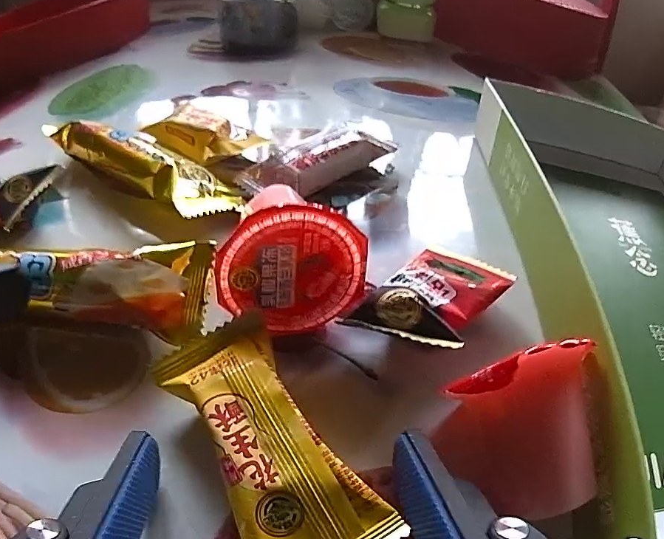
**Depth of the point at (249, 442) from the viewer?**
About 4.1 in

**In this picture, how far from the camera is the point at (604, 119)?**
About 9.3 in

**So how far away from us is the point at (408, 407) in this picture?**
About 5.3 in

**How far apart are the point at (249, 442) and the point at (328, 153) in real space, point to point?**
About 5.3 in

